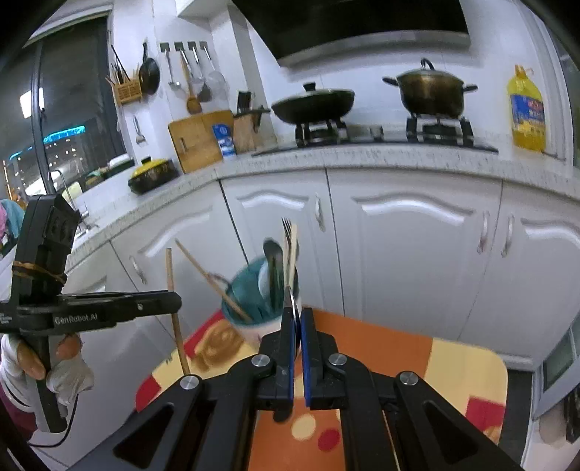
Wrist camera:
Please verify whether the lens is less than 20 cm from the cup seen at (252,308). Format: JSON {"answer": false}
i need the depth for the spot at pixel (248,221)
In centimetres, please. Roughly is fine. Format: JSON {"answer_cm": 87}
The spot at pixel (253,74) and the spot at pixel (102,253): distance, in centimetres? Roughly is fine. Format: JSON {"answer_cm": 116}
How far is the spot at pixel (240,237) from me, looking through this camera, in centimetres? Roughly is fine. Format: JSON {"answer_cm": 95}
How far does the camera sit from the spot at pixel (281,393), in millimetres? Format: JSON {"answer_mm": 63}
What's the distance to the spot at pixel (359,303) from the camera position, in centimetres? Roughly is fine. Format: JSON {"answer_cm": 75}
